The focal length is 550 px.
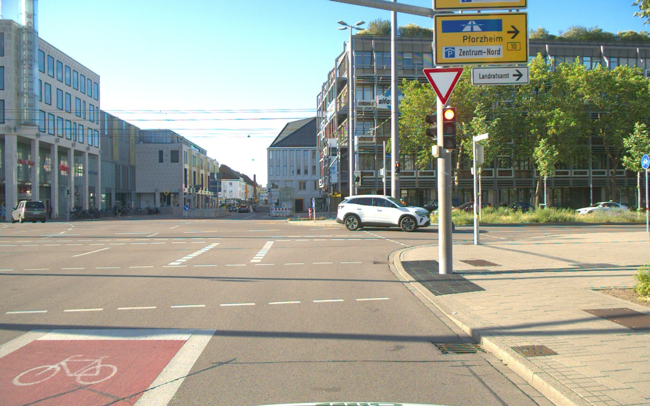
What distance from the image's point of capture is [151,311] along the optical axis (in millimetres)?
7316

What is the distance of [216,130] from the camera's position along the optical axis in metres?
33.6

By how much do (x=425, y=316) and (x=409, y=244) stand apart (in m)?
11.8

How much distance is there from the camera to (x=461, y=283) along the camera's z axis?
9.74m

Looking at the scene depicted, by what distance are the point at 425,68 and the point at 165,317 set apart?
23.5ft

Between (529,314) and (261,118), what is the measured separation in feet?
103

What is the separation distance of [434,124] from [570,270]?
164 ft

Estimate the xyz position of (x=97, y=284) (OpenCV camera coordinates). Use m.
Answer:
(-4.17, 1.44, 9.78)

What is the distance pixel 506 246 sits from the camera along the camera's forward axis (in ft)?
56.6

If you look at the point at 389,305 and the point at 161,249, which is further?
the point at 161,249

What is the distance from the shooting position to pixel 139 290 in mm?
9110

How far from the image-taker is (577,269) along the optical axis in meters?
11.2

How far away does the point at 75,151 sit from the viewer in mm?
76278

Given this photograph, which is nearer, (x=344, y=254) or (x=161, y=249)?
(x=344, y=254)

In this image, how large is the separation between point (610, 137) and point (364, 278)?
5537 cm

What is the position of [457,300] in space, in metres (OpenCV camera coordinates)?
(1.93, 1.46, 8.30)

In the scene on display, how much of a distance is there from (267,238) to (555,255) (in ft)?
35.9

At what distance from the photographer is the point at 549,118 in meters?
55.4

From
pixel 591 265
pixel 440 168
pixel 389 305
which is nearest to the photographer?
pixel 389 305

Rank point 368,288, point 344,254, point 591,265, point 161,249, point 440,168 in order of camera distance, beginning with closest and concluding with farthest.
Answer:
point 368,288 < point 591,265 < point 344,254 < point 161,249 < point 440,168

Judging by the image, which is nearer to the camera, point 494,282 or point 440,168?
point 494,282

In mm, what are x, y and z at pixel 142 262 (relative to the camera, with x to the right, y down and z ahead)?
(-4554, 1449, 13245)

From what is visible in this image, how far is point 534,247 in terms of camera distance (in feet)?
53.8
